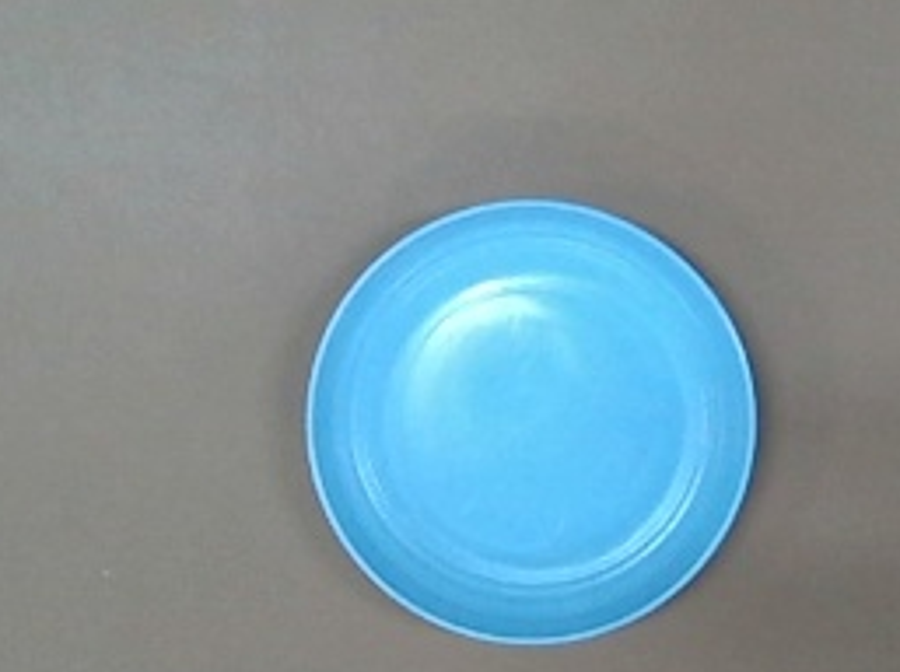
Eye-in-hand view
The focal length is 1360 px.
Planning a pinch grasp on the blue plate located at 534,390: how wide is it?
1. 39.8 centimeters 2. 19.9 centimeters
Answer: 2
